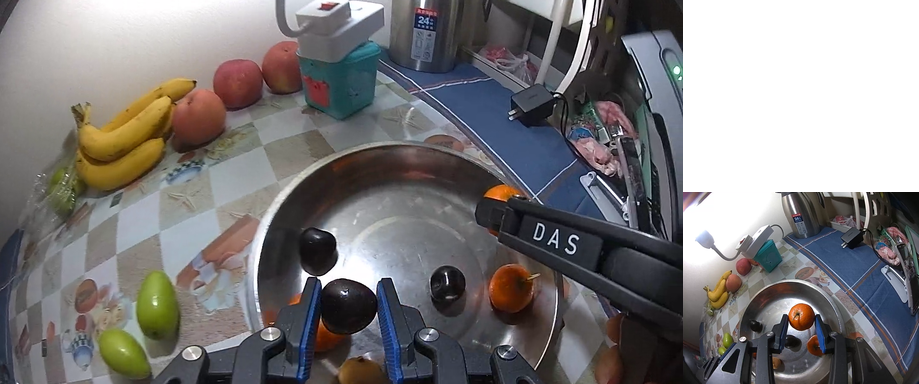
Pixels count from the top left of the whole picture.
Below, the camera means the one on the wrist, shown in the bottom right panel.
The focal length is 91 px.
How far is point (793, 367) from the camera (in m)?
0.133
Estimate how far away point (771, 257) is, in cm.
25.3
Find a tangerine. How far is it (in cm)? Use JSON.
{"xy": [801, 317], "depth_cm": 10.6}
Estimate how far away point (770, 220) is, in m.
0.305
